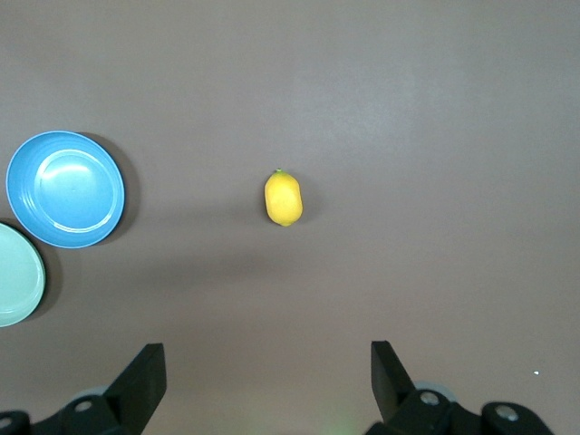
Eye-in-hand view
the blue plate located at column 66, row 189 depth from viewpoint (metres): 0.600
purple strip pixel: No purple strip in this image.
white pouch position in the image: Not in this picture.
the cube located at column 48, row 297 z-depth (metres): No cube visible.
